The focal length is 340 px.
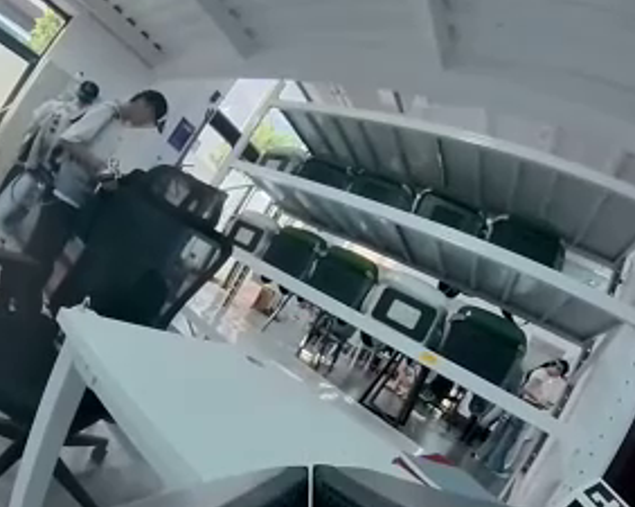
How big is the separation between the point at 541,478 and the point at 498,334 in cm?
73.1

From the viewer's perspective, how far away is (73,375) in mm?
498

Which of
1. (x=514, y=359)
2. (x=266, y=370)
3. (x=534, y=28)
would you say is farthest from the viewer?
(x=534, y=28)

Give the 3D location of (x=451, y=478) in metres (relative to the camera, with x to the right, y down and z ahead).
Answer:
(0.246, 0.400, 0.509)

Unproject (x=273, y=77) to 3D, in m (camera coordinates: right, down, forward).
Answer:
(-0.417, -1.715, 3.179)

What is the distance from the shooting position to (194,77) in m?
4.004

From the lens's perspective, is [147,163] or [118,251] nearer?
[118,251]

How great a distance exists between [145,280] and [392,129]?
1.292 metres

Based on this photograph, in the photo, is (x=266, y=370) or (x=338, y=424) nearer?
(x=338, y=424)

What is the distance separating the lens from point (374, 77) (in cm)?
257.8

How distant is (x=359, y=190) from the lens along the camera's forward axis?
1.645 meters

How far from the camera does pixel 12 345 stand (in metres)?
0.846

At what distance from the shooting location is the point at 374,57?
2614 millimetres

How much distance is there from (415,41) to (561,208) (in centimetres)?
180.2

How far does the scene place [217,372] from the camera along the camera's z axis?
673 mm

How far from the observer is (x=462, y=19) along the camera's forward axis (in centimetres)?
197.2

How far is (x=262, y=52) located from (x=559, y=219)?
315.4 cm

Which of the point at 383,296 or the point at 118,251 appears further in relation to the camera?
the point at 383,296

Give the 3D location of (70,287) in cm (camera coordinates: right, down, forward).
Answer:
(-89.2, 10.0, 107.1)

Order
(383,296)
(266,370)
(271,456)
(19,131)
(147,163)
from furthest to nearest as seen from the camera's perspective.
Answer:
(147,163) → (19,131) → (383,296) → (266,370) → (271,456)

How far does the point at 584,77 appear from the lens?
177.2 centimetres

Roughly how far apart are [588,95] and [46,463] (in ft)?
9.574

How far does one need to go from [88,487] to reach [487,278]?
1886 millimetres
